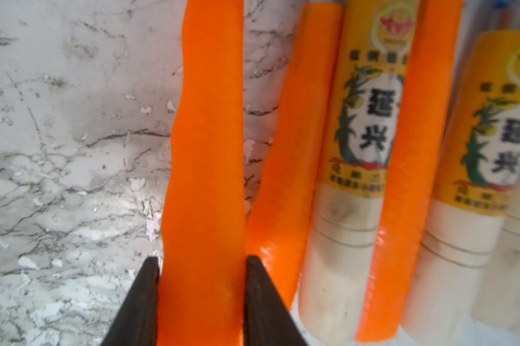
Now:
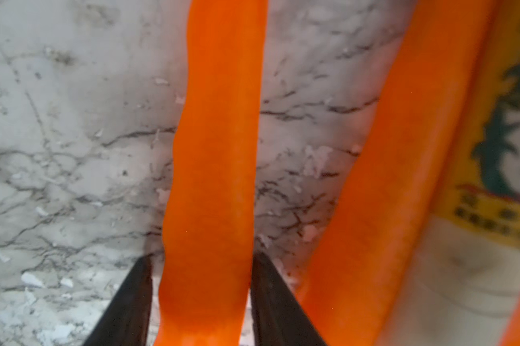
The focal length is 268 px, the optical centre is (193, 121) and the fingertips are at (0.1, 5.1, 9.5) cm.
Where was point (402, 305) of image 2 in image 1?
[308, 250]
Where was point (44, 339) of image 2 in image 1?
[36, 318]
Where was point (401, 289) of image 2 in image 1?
[308, 238]
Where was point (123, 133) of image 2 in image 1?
[102, 136]
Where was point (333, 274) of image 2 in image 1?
[260, 232]
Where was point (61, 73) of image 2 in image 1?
[55, 93]
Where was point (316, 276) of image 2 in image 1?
[251, 237]
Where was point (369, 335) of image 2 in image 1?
[293, 277]
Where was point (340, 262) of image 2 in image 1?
[264, 223]
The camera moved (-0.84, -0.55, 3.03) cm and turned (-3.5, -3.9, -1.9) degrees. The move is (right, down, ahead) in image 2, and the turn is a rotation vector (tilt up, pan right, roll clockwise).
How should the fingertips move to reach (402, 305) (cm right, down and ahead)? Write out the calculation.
In image 1: (308, 250)
Lens distortion: small
Without the rotation = (308, 250) rotated by (3.5, 3.9, 1.9) degrees = (323, 238)
Shift in x = 323 - 402 = -79 px
Pixels from centre = 323 - 193 = 130 px
Depth = (focal length * move right - pixels from centre * move ahead) / shift = (268 * (-0.84) - 130 * 3.03) / (-79) = (-225.12 - 393.9) / (-79) = -619.02 / (-79) = 7.8 cm
Right of the camera ≈ 6.1 cm
Down from the camera ≈ 5.1 cm
From the fingertips = (right, down, depth) - fingertips = (6.1, 5.1, 7.8) - (0.1, 5.1, 9.5) = (6.0, 0.0, -1.7) cm
Between the fingers? no
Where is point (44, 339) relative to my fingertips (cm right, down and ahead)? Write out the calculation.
In image 1: (36, 318)
Lens distortion: small
Without the rotation = (36, 318) rotated by (3.5, 3.9, 1.9) degrees = (60, 283)
Shift in y = 283 - 339 = -56 px
Pixels from centre = 283 - 121 = 162 px
Depth = (focal length * move down - pixels from centre * move ahead) / shift = (268 * (-0.55) - 162 * 3.03) / (-56) = (-147.4 - 490.86) / (-56) = -638.26 / (-56) = 11.4 cm
Right of the camera ≈ -6.4 cm
Down from the camera ≈ 8.7 cm
From the fingertips = (right, down, depth) - fingertips = (-6.4, 8.7, 11.4) - (0.1, 5.1, 9.5) = (-6.5, 3.6, 1.9) cm
Between the fingers? no
